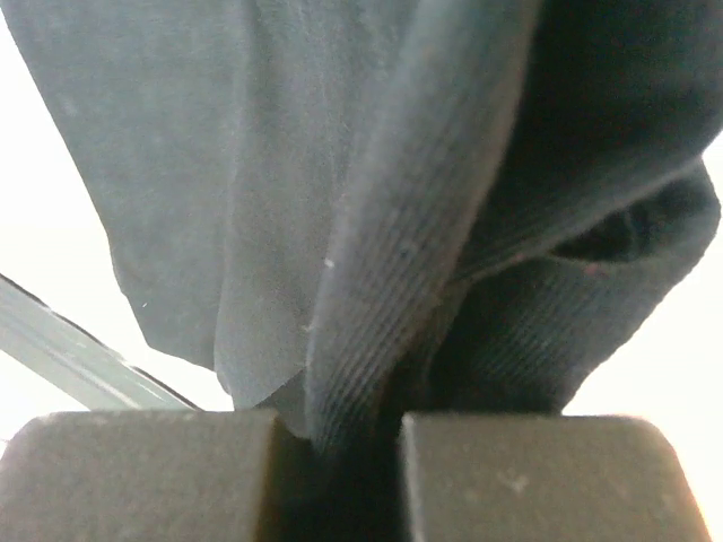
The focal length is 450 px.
Depth comparison of the spot at (49,312) and the spot at (546,510): the farther is the spot at (49,312).
Measured from the camera, the spot at (320,148) is 16.1 cm away.
In this photo, of the spot at (533,328) and the spot at (66,163), the more distant one is the spot at (66,163).
The camera is separated from the spot at (519,383) by 7.6 cm.
From the viewpoint of this photo, the spot at (131,498) is 3.0 cm away.
Going straight from the spot at (49,312) to the spot at (519,383) covers 37.1 cm.
